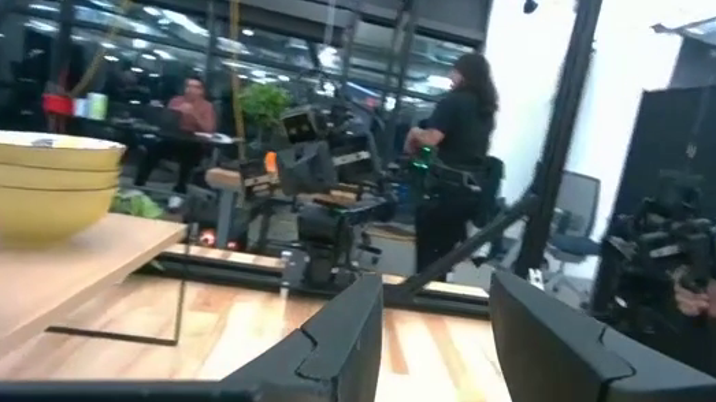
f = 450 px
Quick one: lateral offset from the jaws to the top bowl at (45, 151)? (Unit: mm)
274 millimeters left.
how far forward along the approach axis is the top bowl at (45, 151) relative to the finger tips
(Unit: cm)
Approx. 22.5 centimeters.
